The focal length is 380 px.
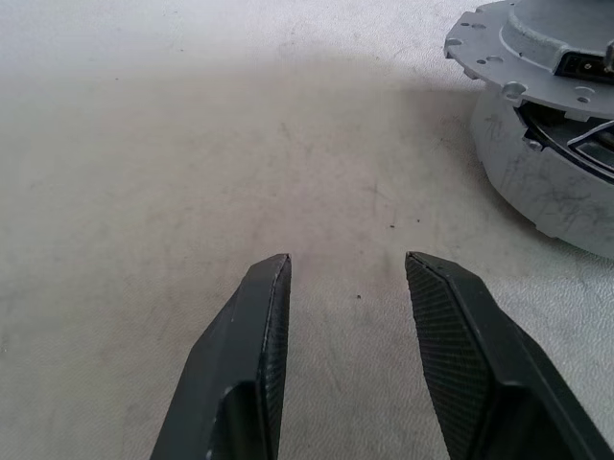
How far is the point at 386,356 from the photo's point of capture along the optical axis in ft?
0.312

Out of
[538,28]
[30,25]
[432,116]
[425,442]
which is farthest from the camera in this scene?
[30,25]

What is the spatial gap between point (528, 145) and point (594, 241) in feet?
0.106

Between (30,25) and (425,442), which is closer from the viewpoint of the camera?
(425,442)

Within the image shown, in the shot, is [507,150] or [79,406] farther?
[507,150]

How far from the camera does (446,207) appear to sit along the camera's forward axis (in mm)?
124

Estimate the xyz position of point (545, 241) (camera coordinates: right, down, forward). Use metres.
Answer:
(0.073, 0.003, 0.117)

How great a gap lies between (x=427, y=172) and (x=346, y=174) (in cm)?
2.8

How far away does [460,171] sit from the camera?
0.437 feet

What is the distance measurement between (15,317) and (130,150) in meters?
0.066

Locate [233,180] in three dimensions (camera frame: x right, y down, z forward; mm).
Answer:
(-25, -17, 130)

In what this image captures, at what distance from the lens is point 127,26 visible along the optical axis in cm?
18.5

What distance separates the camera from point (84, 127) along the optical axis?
0.473 ft

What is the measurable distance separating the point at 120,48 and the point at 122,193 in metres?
0.090

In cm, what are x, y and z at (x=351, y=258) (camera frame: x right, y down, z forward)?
(1.3, 0.8, 11.2)

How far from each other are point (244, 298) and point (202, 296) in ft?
0.087

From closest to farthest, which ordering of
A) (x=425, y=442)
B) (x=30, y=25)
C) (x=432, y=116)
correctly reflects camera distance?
(x=425, y=442) < (x=432, y=116) < (x=30, y=25)

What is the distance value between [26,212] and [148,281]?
0.052 metres

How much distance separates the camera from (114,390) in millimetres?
91

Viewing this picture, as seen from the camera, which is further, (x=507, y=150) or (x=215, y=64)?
(x=215, y=64)

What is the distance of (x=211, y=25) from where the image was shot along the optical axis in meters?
0.185

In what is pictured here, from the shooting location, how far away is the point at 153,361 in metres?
0.095

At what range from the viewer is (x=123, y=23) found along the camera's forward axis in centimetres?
18.6
